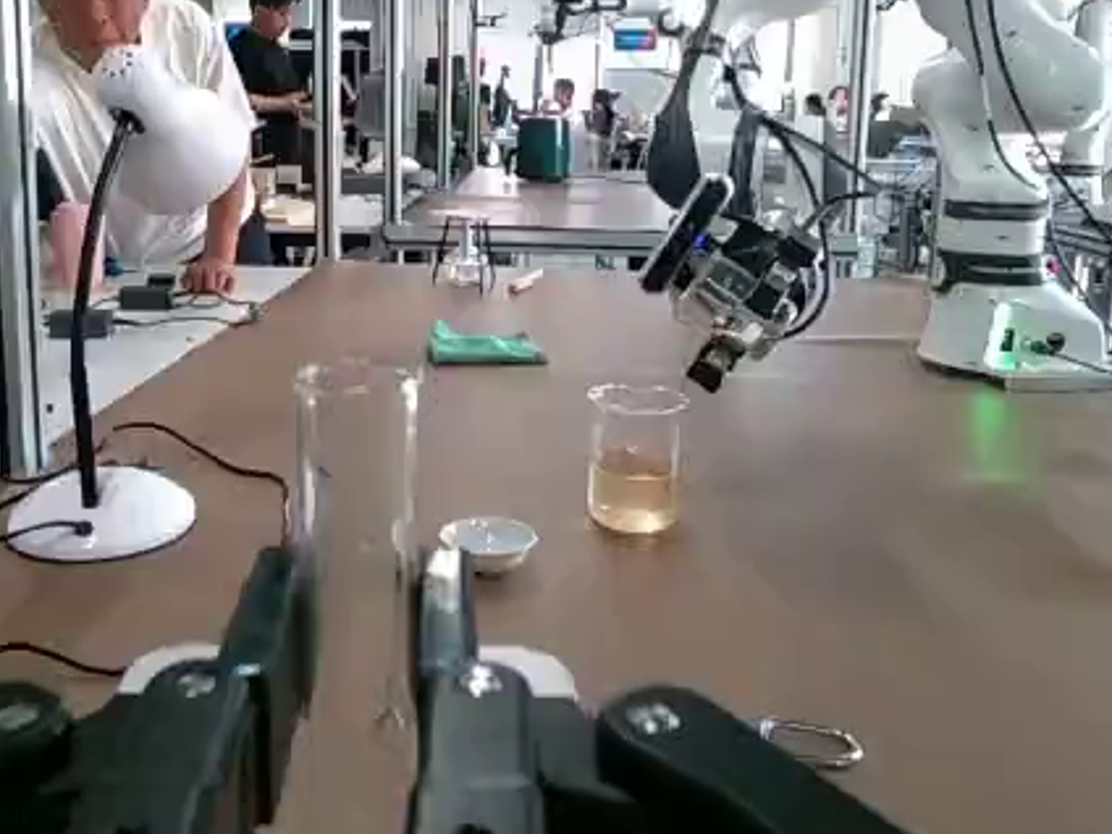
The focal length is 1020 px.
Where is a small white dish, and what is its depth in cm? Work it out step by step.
Position in the image: (496, 544)
Edge pixels: (447, 546), (533, 546)
Apparent span = 533 - 447 = 86 px
Physical span ≈ 5.9 cm
Depth = focal length · physical span / apparent span = 1020 · 5.9 / 86 = 70.0 cm
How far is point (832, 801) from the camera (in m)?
0.089
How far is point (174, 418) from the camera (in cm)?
103.9
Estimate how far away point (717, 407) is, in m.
1.091
